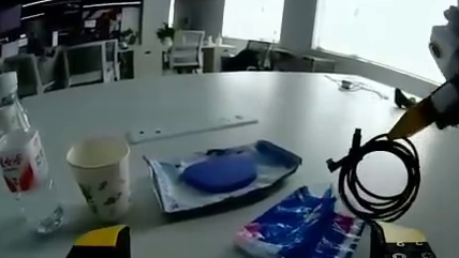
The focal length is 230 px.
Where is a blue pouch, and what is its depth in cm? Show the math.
Position in the image: (221, 175)
Opposite edges: (184, 181), (256, 166)
Size in the image = sqrt((256 - 184)^2 + (181 - 166)^2) = 74 px
Physical size: about 10.6 cm
Distance = focal length * physical size / size in the image = 230 * 10.6 / 74 = 32.9 cm
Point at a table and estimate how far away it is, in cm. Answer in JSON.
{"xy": [307, 97], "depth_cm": 79.7}
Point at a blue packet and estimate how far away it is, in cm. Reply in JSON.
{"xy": [302, 239], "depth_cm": 20.0}
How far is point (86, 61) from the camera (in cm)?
167.1
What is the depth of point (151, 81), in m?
0.81
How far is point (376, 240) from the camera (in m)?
0.09
